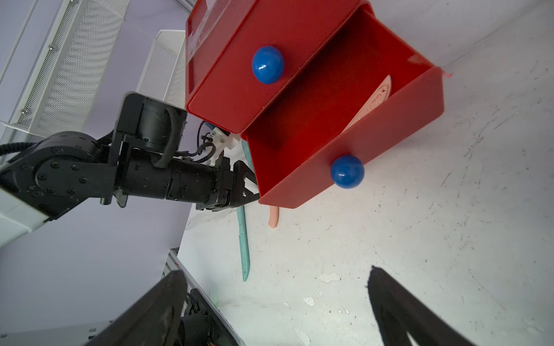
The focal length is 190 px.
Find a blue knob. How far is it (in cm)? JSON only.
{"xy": [268, 61], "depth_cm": 17.6}
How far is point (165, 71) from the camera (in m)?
0.551
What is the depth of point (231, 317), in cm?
39.1
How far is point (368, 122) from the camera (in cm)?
15.5
